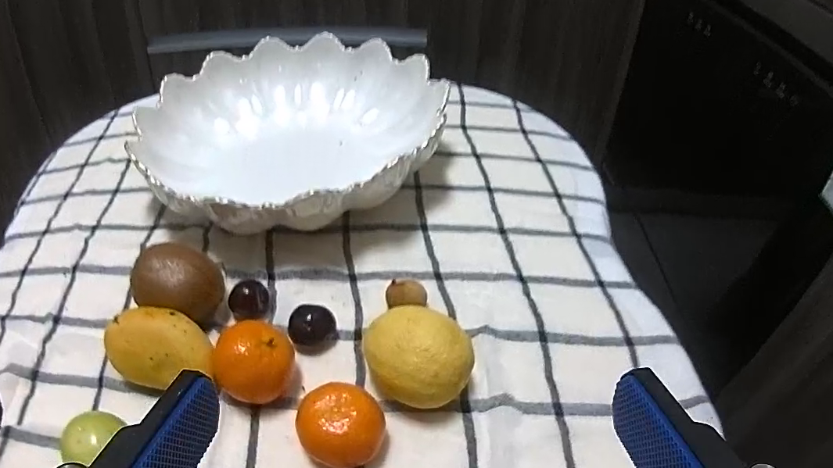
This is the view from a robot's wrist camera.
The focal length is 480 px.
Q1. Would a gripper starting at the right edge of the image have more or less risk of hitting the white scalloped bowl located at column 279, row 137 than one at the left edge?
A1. less

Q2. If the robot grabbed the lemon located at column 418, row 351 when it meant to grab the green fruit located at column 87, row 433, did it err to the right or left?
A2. right

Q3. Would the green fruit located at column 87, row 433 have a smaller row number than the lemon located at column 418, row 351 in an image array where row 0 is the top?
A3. no

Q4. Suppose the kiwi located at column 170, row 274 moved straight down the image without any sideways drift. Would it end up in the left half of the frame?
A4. yes

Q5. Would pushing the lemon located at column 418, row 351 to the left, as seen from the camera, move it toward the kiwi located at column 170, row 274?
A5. yes

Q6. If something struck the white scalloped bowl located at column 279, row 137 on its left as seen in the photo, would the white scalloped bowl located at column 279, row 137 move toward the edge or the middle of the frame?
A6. the middle

